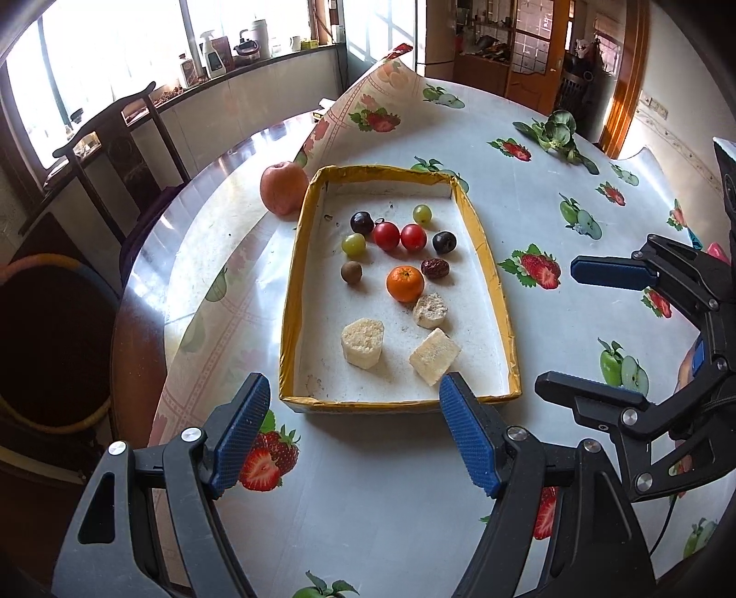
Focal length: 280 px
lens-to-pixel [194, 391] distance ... 20.5cm
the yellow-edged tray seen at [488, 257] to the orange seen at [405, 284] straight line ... 9.2cm
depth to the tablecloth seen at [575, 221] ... 33.4cm
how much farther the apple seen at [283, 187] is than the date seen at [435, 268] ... 5.2cm
